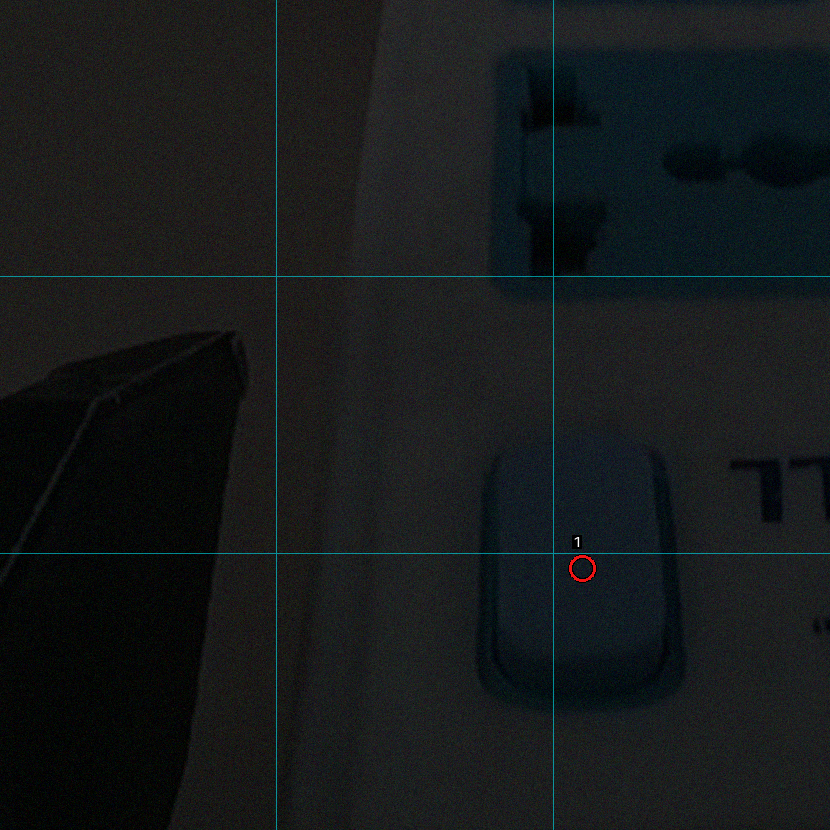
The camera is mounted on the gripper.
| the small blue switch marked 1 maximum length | 1.8 cm. |
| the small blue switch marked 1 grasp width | 1.2 cm. |
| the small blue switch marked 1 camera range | 8.3 cm. |
